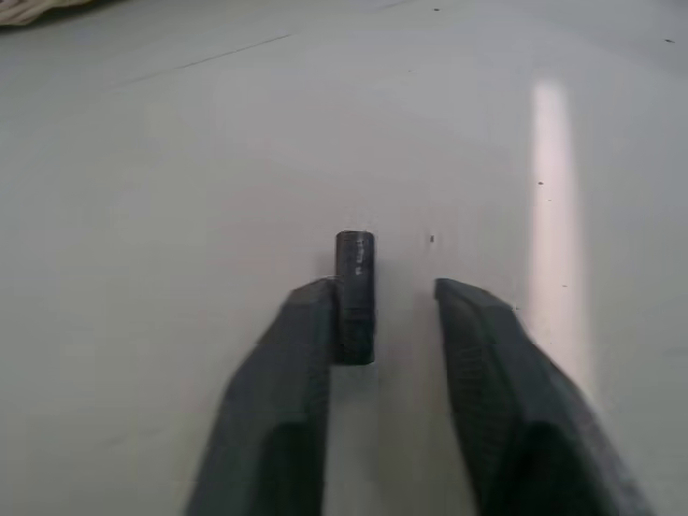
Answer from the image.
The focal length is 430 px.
I'd like to know which is nearer the camera: the spot at pixel 406,428 or the spot at pixel 530,221. Return JSON.
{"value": "spot at pixel 406,428"}
Distance of the spot at pixel 372,345 from the lens? Give it in mm. Roughly is fine. Return JSON.
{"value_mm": 92}
Taking 200 mm as the threshold, is the cap at 355,297 beyond it from the camera? Return JSON.
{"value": false}
Find the distance between the spot at pixel 276,34 and the camera. Give it in mm. Roughly is fine. Return JSON.
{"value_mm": 215}
